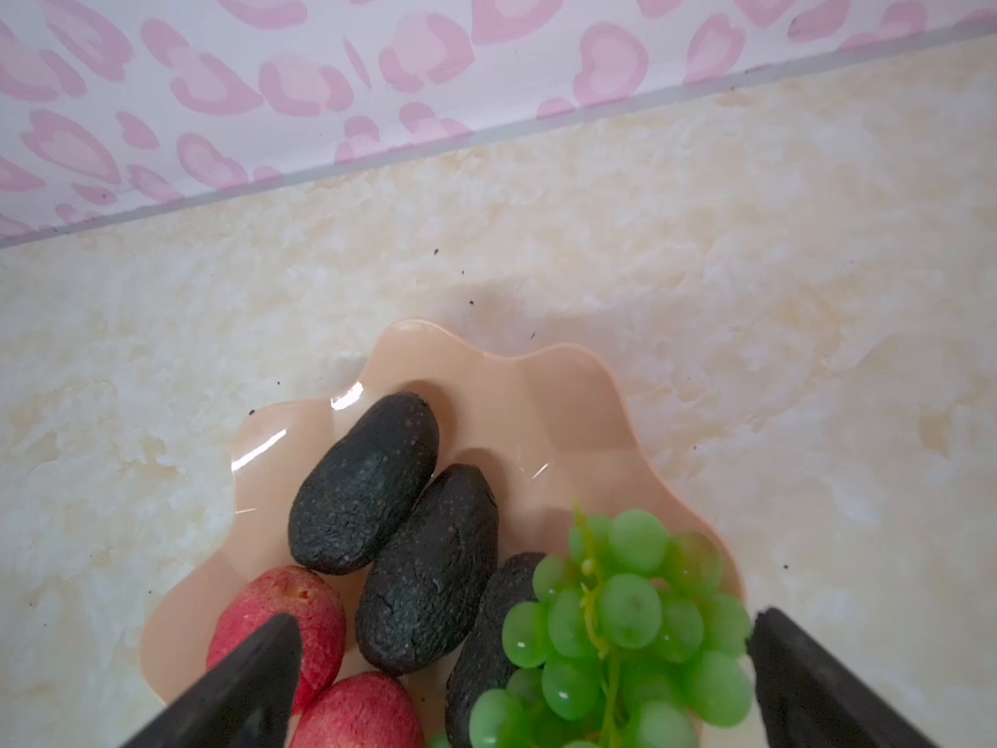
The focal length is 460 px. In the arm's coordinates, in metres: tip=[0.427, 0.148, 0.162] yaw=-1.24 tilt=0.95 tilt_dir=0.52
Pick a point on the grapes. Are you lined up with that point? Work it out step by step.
Grapes: pixel (630, 610)
Going straight down, the gripper lands at: (562, 629)
Offset right in the image: about 0.022 m
Offset up in the image: about 0.004 m
Image right, in the arm's axes = (cos(yaw), sin(yaw)) = (cos(-1.24), sin(-1.24)) = (0.325, -0.946)
Image up, in the arm's axes = (-sin(yaw), cos(yaw)) = (0.946, 0.325)
Move = offset right * image right + offset up * image up = 0.022 * (0.325, -0.946) + 0.004 * (0.946, 0.325) = (0.011, -0.020) m
New position = tip + move = (0.427, 0.148) + (0.011, -0.020) = (0.438, 0.128) m
Distance to move = sqrt(0.011^2 + (-0.020)^2) = 0.023 m
Lined up (within 0.02 m)? 0.023 >= 0.02, so no
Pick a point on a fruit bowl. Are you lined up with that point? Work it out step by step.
Fruit bowl: pixel (529, 390)
Going straight down, the gripper lands at: (562, 629)
Offset right in the image: about -0.020 m
Offset up in the image: about 0.098 m
Image right, in the arm's axes = (cos(yaw), sin(yaw)) = (cos(-1.24), sin(-1.24)) = (0.325, -0.946)
Image up, in the arm's axes = (-sin(yaw), cos(yaw)) = (0.946, 0.325)
Move = offset right * image right + offset up * image up = -0.020 * (0.325, -0.946) + 0.098 * (0.946, 0.325) = (0.086, 0.051) m
New position = tip + move = (0.427, 0.148) + (0.086, 0.051) = (0.513, 0.199) m
Distance to move = sqrt(0.086^2 + 0.051^2) = 0.100 m
Lined up (within 0.02 m)? 0.100 >= 0.02, so no
